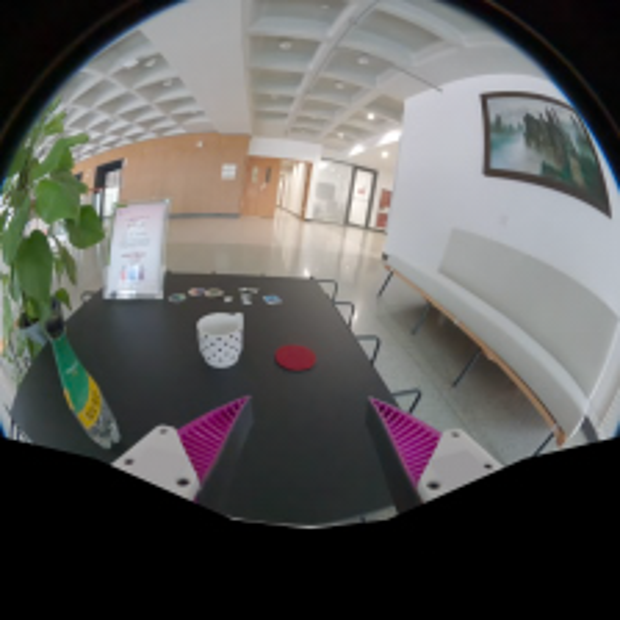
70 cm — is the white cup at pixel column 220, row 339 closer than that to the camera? yes
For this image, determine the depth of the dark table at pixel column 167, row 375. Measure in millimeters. 394 mm
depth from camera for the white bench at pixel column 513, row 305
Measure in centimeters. 120.3 cm
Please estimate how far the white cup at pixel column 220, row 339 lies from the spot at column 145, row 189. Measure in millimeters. 8362 mm
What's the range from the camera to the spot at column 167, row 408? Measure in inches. 12.8 in
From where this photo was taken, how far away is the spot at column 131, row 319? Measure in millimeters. 530 mm
